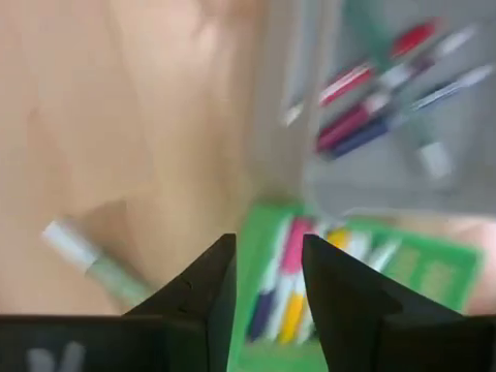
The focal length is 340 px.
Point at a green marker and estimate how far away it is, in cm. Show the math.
Pixel: (97, 264)
Edge pixels: (87, 274), (104, 253)
Span in the image = sqrt((104 - 87)^2 + (274 - 253)^2) = 27 px
Physical span ≈ 1.5 cm
Depth = focal length * physical span / span in the image = 340 * 1.5 / 27 = 18.9 cm
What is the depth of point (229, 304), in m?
0.084
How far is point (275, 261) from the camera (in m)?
0.212
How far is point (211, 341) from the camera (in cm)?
6.2
